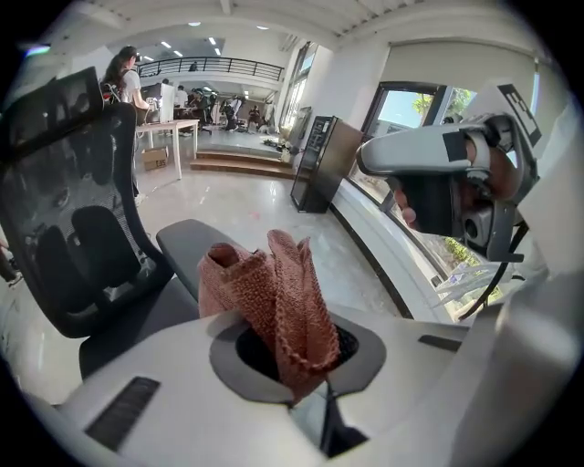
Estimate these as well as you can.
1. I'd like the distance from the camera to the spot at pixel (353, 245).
148 cm
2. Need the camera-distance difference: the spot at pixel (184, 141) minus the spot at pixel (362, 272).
138 cm
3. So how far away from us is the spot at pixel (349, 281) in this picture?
111 cm
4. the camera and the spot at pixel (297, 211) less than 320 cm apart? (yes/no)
Yes
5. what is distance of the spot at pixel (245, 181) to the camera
193 cm
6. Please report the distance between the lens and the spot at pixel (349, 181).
194 cm
